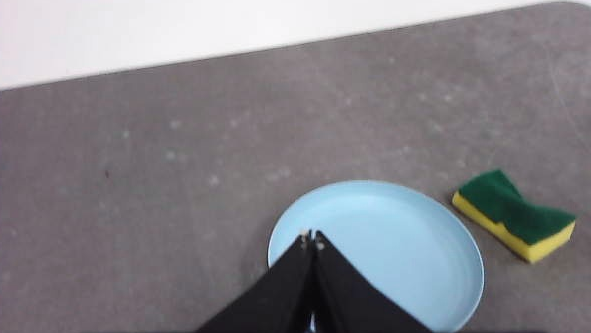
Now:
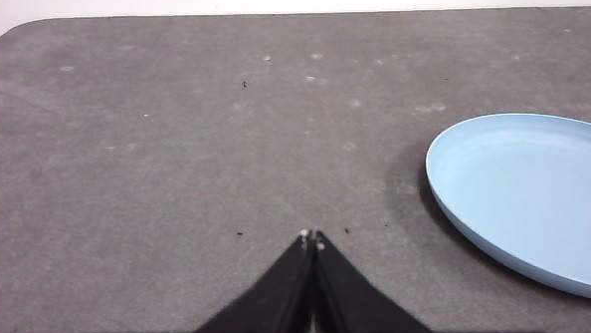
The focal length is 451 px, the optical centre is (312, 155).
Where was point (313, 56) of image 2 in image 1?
[172, 124]
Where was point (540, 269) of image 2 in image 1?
out of view
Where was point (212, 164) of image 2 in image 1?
[87, 282]
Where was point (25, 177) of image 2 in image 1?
out of view
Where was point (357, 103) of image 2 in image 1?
[215, 179]
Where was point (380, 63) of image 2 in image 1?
[234, 124]
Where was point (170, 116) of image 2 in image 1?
[39, 230]
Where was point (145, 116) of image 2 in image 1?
[14, 235]
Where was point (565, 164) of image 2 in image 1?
[375, 222]
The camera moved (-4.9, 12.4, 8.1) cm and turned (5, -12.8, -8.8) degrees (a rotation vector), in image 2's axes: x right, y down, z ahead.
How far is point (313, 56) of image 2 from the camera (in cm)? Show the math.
Same point in image 1: (172, 124)
Lens distortion: small
Corrected for the turn = (172, 124) rotated by (-5, 12.8, 8.8) degrees = (280, 151)
Parallax in y = 151 - 56 = 95 px
Pixels from centre = 151 - 155 = -4 px
Depth = (focal length * move down - pixels from centre * move ahead) / parallax = (451 * 12.4 - (-4) * 8.1) / 95 = (5592.4 - (-32.4)) / 95 = 5624.8 / 95 = 59.2 cm
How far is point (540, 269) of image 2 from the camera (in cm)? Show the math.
Same point in image 1: out of view, so can't triangulate
Estimated depth ~ 25.1 cm
